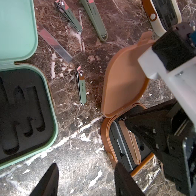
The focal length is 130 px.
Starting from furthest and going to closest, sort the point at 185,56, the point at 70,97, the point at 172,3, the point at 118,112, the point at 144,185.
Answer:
1. the point at 172,3
2. the point at 144,185
3. the point at 118,112
4. the point at 70,97
5. the point at 185,56

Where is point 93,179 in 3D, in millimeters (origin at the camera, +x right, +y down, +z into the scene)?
(-9, 127, 208)

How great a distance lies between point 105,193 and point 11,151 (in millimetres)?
168

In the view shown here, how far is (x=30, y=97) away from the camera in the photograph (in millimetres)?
160

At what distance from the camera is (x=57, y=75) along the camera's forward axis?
192 mm

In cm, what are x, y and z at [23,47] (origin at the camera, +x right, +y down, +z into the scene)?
(-9.2, -5.9, 14.6)

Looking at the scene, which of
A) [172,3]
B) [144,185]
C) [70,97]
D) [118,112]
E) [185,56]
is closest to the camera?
[185,56]

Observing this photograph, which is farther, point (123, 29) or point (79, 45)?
point (123, 29)

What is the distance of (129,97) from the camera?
0.740ft

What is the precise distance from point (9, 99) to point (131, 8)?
30.9 centimetres

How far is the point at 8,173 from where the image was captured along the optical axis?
0.482 ft

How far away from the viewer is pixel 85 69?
21.9 cm

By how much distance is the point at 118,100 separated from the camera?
0.208 m

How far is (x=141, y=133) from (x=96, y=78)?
11.3 cm

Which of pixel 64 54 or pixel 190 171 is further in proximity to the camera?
pixel 64 54

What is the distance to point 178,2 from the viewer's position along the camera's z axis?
41.0 centimetres

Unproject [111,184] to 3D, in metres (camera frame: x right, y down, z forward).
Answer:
(0.022, 0.144, 0.226)

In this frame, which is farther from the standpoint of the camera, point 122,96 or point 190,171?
point 122,96

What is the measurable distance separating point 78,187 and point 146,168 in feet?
0.510

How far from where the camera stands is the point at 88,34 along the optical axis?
0.228 meters

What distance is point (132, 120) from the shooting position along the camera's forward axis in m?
0.201

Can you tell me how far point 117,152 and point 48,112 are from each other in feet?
0.442

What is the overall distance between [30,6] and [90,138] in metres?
0.189
